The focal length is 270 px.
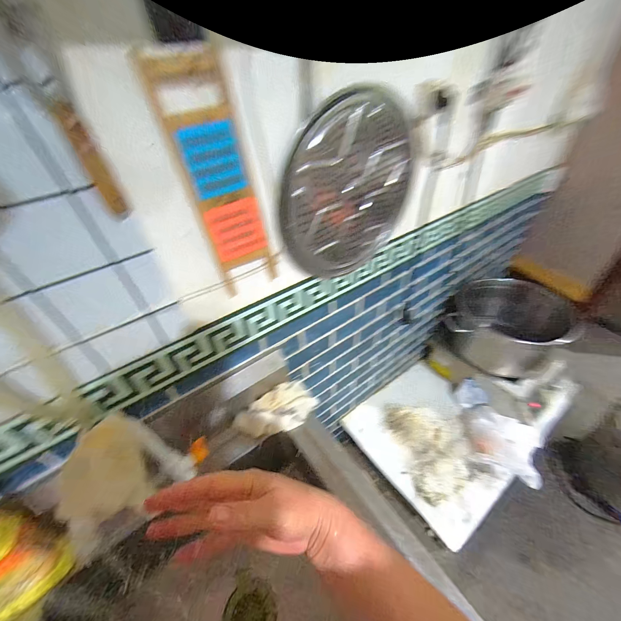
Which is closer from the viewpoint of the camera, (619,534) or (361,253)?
(361,253)

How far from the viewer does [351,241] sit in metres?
0.647

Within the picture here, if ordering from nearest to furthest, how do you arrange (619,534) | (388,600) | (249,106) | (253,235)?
(388,600), (249,106), (253,235), (619,534)

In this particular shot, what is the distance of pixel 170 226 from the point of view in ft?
1.367

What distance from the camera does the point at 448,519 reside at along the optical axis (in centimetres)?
97.0

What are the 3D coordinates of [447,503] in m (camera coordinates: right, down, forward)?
(0.501, 0.705, 0.996)

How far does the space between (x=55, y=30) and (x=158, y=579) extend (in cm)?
92.3

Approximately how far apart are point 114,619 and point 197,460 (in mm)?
323

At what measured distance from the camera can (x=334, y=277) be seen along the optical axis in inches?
27.45

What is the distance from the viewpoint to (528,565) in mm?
977

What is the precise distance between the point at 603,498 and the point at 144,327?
1.876 metres

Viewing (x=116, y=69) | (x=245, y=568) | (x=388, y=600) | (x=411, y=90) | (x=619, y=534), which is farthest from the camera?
(x=619, y=534)

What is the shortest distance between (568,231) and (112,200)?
1850 millimetres

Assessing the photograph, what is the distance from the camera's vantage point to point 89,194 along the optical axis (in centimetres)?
33.9

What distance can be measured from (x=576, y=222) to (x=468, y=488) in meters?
1.323

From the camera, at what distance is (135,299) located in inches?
17.30

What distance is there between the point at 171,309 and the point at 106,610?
0.619 metres

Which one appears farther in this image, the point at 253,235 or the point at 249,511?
the point at 253,235

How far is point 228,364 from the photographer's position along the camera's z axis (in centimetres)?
63.5

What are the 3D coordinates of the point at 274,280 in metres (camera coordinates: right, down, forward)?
(-0.075, -0.064, 0.576)

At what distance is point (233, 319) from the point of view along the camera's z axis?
0.580 metres

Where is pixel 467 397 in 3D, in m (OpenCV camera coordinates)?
(0.698, 0.385, 1.211)

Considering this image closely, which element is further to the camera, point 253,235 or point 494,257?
point 494,257
